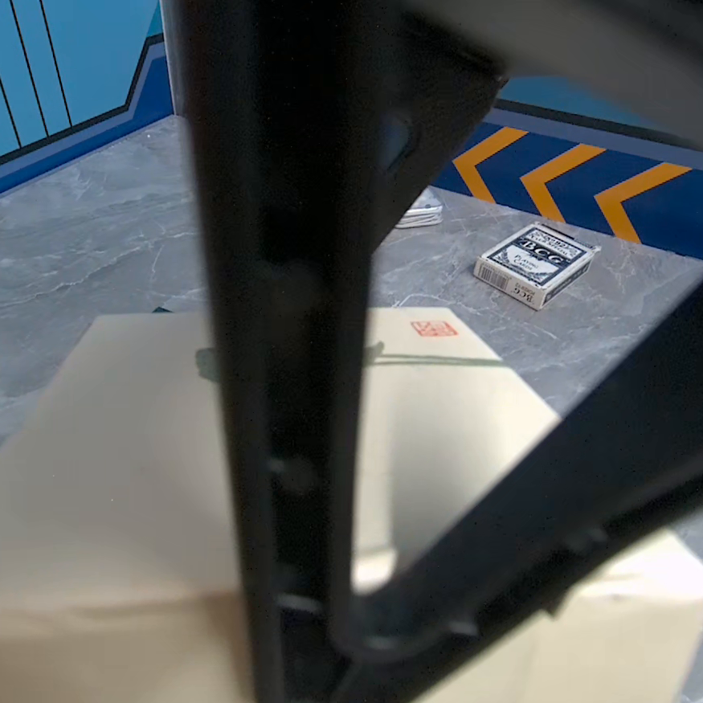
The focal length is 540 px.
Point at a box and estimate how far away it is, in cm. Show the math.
Location: (537, 260)
Edge pixels: (499, 244), (570, 282)
Span in pixels = √((570 − 499)² + (282 − 244)²) = 81 px
True span ≈ 6.9 cm
Distance = focal length × true span ÷ span in pixels = 540 × 6.9 ÷ 81 = 46.0 cm
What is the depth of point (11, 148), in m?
0.588
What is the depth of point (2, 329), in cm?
40.3
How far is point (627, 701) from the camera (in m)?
0.064
